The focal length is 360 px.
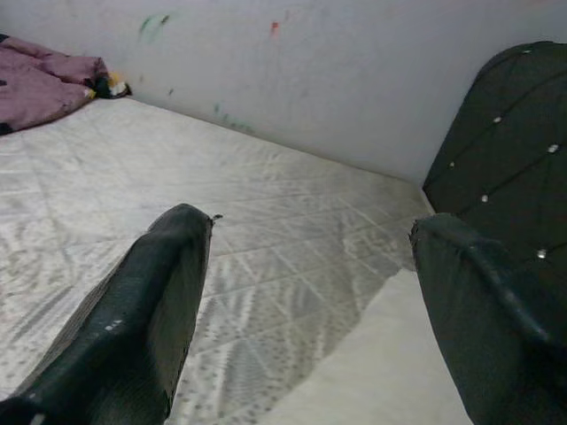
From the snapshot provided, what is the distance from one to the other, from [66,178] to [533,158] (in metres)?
1.025

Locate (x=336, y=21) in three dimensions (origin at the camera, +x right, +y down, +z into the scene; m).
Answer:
(0.169, -0.602, 1.163)

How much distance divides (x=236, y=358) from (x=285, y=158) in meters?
0.812

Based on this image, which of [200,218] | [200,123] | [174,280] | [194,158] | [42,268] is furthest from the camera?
[200,123]

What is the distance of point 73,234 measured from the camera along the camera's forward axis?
2.155 ft

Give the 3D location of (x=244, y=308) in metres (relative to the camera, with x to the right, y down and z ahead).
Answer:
(-0.067, 0.168, 0.612)

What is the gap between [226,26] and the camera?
3.998ft

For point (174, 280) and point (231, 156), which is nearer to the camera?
point (174, 280)

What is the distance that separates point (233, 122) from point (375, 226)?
0.678m

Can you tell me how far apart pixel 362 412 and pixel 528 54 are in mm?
1040

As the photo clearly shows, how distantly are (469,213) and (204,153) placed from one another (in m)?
0.773

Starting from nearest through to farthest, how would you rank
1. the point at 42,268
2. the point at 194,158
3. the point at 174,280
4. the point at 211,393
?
the point at 174,280
the point at 211,393
the point at 42,268
the point at 194,158

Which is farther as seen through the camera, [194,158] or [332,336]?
[194,158]

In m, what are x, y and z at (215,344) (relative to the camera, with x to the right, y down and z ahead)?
(-0.101, 0.201, 0.536)

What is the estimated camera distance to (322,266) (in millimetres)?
774

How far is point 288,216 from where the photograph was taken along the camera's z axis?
914mm

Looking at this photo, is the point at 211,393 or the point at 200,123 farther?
the point at 200,123

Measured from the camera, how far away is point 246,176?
104.2cm

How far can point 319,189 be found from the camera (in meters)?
1.097

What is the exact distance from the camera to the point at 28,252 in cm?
59.3

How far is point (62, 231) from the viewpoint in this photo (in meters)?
0.653

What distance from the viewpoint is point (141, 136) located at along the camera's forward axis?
42.65 inches

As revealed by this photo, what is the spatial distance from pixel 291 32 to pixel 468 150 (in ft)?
2.214
